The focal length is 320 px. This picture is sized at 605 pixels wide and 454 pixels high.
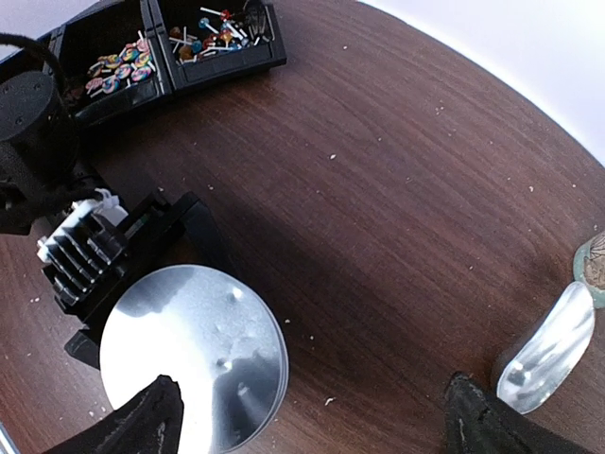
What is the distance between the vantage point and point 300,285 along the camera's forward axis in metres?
0.241

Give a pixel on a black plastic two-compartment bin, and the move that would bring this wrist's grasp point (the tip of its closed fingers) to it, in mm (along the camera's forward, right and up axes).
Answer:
[228,69], offset (196, -80, 209)

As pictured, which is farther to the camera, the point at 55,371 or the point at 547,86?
the point at 547,86

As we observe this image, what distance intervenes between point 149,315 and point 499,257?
0.281m

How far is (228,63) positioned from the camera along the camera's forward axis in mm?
287

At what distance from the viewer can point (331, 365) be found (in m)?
0.217

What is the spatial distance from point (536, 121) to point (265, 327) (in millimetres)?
436

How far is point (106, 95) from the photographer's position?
307 mm

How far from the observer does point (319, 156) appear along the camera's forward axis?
0.290 metres

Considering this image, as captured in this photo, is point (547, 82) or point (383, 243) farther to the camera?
point (547, 82)

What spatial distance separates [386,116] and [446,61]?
0.167 meters

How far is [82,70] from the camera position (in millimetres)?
317

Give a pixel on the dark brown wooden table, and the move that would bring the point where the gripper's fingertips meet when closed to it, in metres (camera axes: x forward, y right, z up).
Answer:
(397,189), offset (0.189, 0.080, 0.086)

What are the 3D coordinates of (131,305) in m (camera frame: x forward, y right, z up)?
(0.125, -0.078, -0.036)

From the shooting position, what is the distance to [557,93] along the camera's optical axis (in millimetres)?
334

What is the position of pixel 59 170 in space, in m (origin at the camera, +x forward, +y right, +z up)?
(0.162, -0.160, 0.035)

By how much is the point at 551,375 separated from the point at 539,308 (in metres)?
0.083

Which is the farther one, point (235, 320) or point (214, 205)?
point (214, 205)

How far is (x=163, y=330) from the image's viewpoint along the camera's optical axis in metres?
0.122
